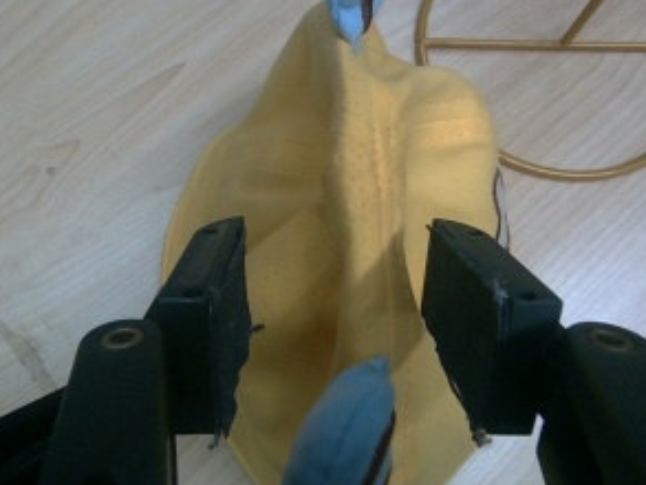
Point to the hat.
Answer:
[345, 199]

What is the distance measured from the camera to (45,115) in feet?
0.832

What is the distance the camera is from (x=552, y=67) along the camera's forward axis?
273 mm

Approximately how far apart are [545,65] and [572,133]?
42 mm

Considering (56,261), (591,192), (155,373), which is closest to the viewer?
(155,373)

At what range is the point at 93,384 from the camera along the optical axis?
0.197ft

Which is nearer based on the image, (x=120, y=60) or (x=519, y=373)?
(x=519, y=373)

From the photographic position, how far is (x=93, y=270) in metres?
0.236

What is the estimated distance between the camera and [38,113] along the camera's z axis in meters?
0.254

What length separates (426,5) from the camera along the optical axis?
0.277m

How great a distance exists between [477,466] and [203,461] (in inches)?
4.95

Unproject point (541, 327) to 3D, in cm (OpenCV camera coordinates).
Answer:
(3.4, 1.3, 7.6)

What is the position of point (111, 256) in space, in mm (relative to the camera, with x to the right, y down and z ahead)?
(-108, 7, 238)

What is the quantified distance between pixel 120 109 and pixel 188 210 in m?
0.073

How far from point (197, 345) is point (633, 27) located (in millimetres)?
316

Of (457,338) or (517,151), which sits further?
(517,151)

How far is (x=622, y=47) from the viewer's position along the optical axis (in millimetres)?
276

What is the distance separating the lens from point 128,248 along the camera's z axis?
239mm
